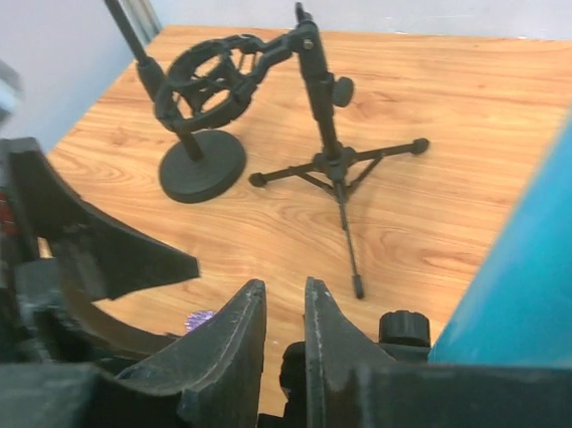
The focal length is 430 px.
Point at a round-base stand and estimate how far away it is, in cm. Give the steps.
Position in the image: (193, 180)
Edge pixels: (162, 187), (241, 145)
Size in the image = √((241 - 162)² + (187 - 145)²) = 89 px
Physical size ≈ 10.6 cm
Distance from the camera = focal length · physical size / size in the image = 430 · 10.6 / 89 = 51.2 cm
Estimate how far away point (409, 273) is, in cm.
39.3
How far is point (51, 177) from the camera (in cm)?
20.5
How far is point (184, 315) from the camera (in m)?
0.420
